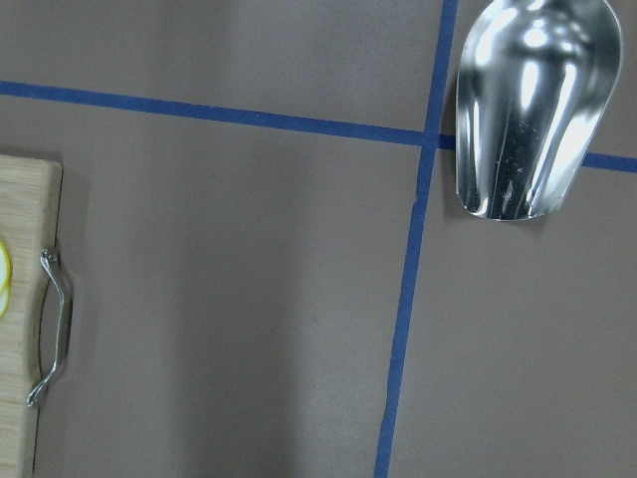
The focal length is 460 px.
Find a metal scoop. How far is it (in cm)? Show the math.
Location: (540, 64)
Edge pixels: (457, 110), (603, 110)
Size in the image = 603 - 457 = 146 px
Physical size ≈ 8.9 cm
Depth = focal length · physical size / size in the image = 460 · 8.9 / 146 = 28.0 cm
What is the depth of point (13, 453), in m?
0.334
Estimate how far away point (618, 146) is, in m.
0.319
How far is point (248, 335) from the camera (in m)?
0.339
